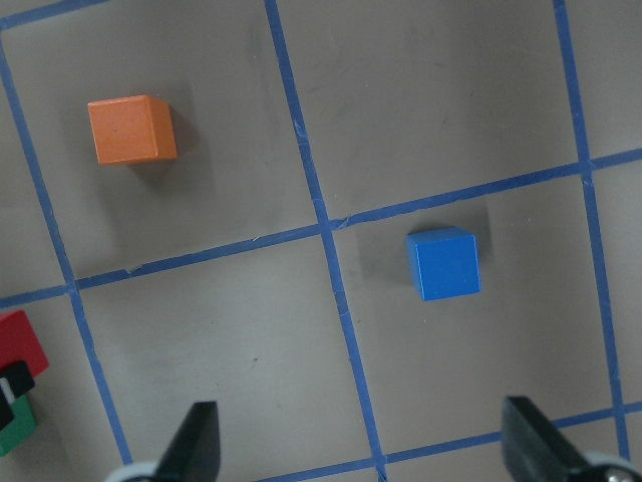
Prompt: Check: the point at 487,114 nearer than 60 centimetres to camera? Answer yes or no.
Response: Yes

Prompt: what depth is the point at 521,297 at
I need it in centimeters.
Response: Approximately 43.3 centimetres.

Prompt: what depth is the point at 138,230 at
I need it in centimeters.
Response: The point at 138,230 sits about 43.1 centimetres away.

